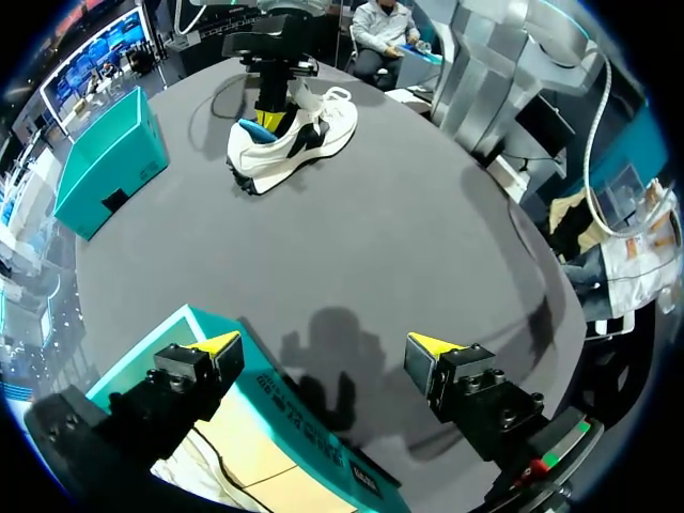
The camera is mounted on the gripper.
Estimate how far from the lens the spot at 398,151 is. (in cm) 42.8 cm.
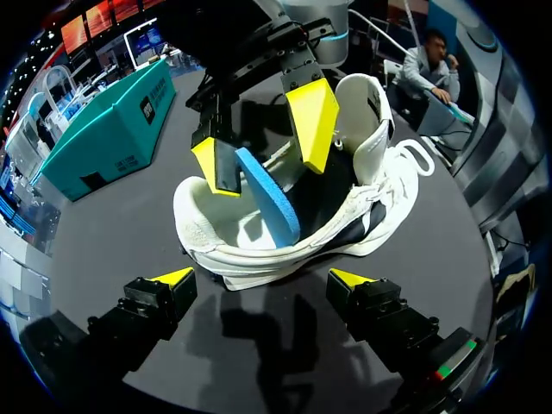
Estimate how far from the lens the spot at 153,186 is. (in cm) 25.8 cm.
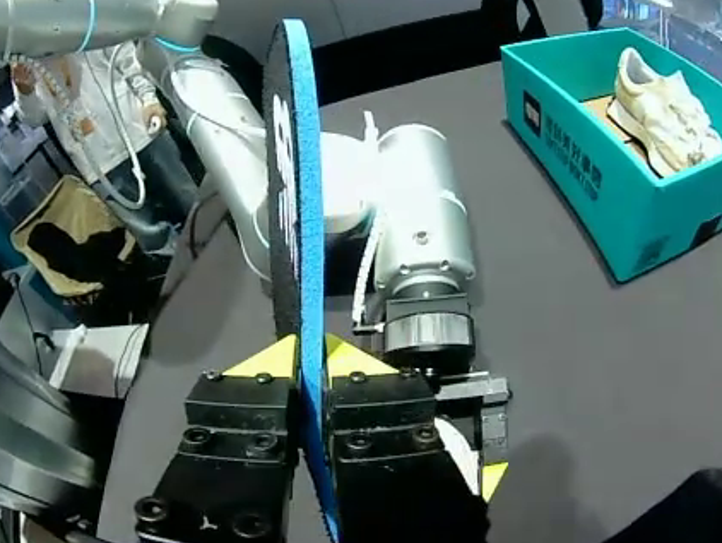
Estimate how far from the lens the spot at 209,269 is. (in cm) 53.1 cm.
